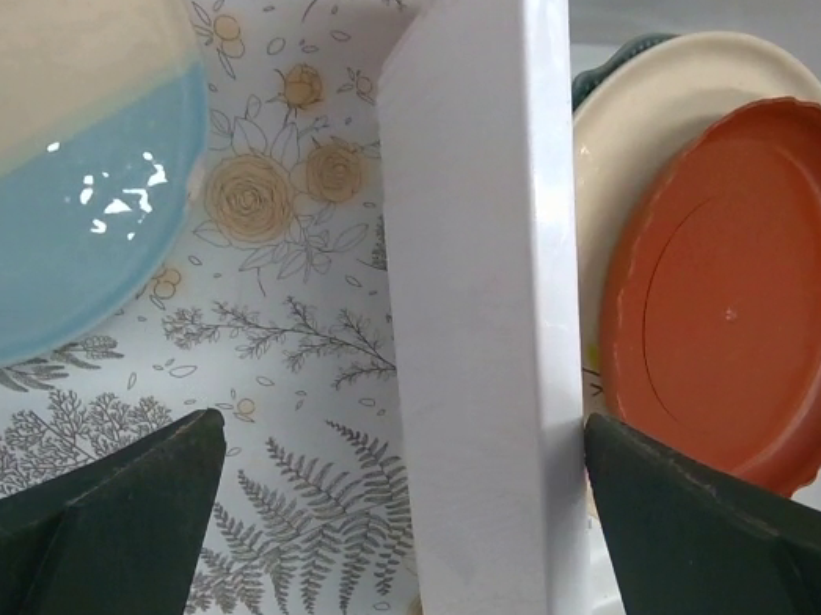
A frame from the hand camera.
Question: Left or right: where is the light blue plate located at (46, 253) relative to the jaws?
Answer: Left.

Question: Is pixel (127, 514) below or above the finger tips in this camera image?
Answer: Below.

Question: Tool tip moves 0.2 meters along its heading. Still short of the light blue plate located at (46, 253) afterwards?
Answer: No.

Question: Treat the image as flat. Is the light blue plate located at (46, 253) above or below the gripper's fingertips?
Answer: Above.

